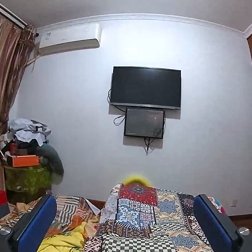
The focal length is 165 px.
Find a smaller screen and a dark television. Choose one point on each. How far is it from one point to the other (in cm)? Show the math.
Smaller screen: at (145, 122), depth ≈ 163.2 cm
Dark television: at (146, 88), depth ≈ 161.0 cm
Difference in the image plane ≈ 36.7 cm
Depth difference = 163.2 - 161.0 = 2.2 cm
Total distance = √(difference in the image plane² + depth difference²) = √(36.7² + 2.2²) = 36.8 cm
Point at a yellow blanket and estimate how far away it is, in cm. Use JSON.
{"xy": [60, 247], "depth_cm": 51.5}
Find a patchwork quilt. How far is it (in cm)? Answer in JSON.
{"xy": [151, 231], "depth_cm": 69.6}
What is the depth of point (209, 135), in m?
1.628
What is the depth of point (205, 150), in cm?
164.5
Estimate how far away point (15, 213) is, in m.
0.850
